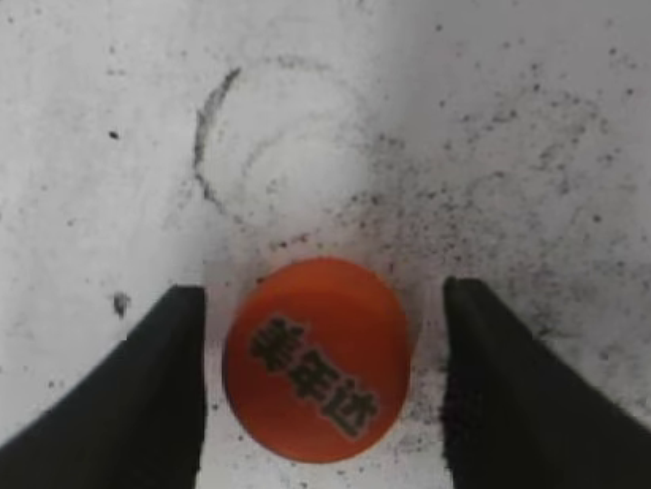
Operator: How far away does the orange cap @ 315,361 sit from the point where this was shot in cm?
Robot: 12 cm or so.
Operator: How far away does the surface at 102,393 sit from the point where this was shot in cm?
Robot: Its depth is about 9 cm.
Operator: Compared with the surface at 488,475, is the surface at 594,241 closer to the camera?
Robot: No
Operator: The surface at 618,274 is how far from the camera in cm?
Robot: It's about 12 cm away.
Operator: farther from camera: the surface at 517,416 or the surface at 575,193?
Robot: I think the surface at 575,193.
